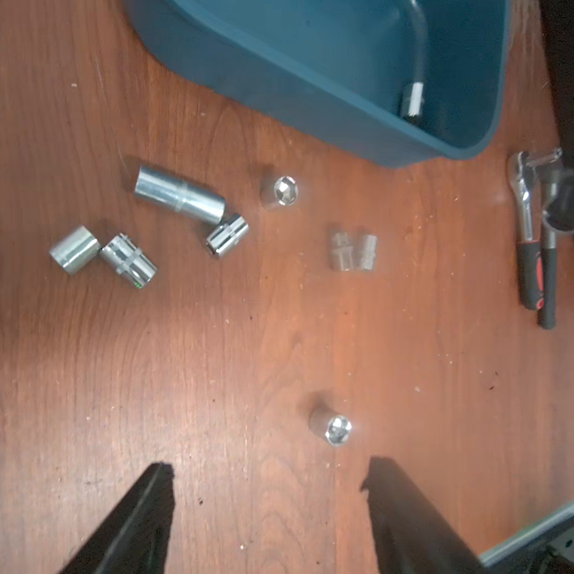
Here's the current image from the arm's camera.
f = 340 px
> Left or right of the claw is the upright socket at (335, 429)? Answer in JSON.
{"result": "right"}
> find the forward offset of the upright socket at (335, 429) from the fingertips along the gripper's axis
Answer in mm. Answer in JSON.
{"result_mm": 99}
